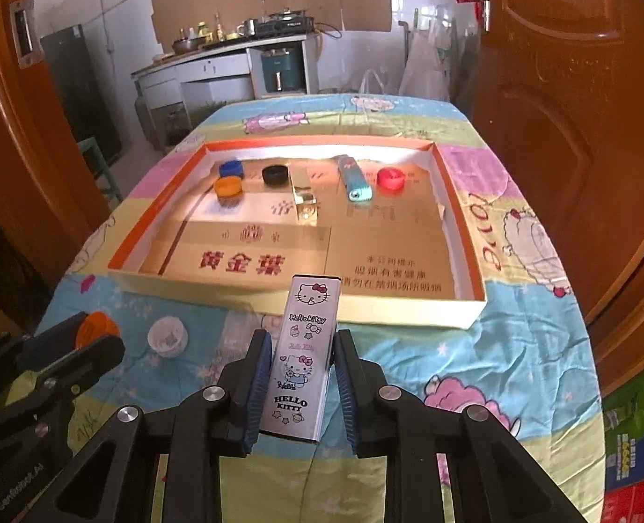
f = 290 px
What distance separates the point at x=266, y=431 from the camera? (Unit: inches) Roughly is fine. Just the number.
4
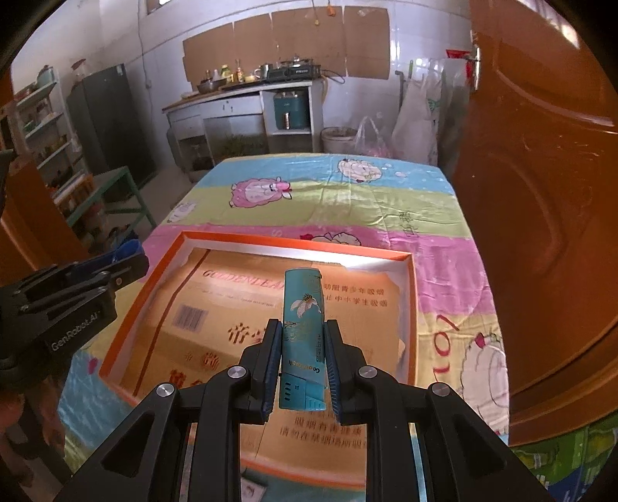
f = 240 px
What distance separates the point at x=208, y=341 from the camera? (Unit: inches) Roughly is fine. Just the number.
9
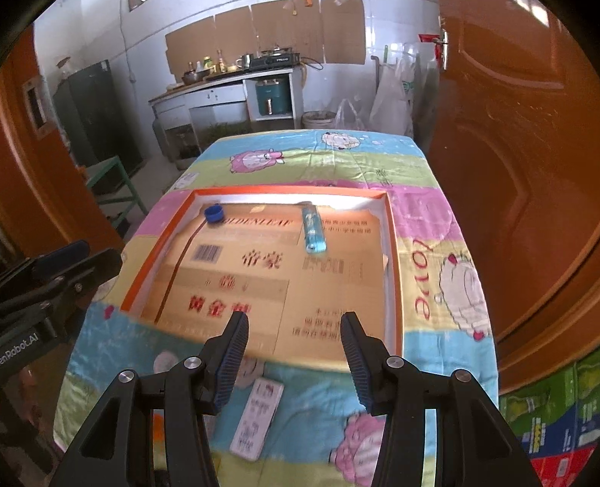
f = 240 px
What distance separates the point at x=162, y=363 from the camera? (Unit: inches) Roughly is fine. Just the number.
7
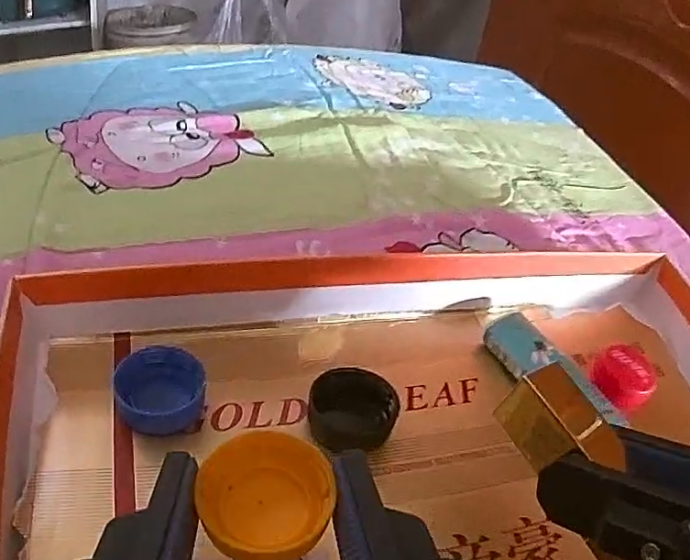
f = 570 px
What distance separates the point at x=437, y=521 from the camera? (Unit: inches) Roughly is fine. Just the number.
6
